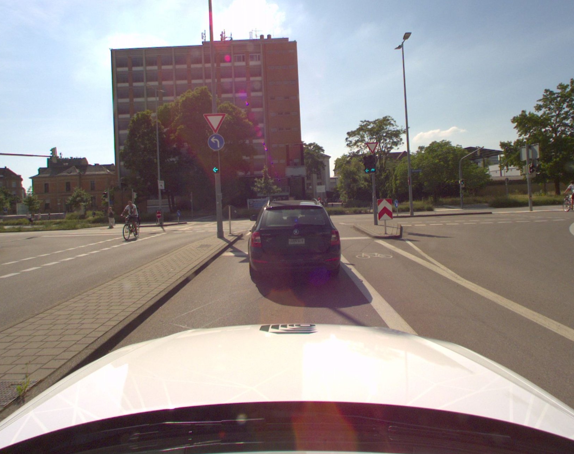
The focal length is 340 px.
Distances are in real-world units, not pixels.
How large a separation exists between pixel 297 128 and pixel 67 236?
209ft

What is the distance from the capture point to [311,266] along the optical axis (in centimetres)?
570

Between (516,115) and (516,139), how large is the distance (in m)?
3.38

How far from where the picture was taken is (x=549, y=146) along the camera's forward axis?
44578 mm

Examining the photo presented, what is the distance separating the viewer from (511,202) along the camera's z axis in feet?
116

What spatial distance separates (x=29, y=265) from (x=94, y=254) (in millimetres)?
1864

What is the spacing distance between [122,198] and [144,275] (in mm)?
66076

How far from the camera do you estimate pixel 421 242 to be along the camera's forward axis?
35.7 feet

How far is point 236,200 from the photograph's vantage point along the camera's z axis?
189ft

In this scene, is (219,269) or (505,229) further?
(505,229)

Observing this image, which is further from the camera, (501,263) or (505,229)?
(505,229)

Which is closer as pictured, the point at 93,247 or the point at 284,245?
the point at 284,245

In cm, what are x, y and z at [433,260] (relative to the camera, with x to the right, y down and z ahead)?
(337, 72, 799)

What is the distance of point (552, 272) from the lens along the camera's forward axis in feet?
21.7

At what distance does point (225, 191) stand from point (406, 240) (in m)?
43.0

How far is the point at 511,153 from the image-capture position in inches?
1803

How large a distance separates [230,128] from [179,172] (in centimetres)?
993

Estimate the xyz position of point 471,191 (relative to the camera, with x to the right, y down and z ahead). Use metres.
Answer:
(25.94, -5.09, 48.11)

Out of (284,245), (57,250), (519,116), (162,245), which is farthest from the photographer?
(519,116)

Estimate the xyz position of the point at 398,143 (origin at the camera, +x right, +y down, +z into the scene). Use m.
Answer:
(22.36, -16.72, 67.99)

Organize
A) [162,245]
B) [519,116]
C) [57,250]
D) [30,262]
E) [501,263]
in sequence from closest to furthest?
1. [501,263]
2. [30,262]
3. [162,245]
4. [57,250]
5. [519,116]

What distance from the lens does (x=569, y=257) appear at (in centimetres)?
795

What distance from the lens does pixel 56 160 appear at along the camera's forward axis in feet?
82.4
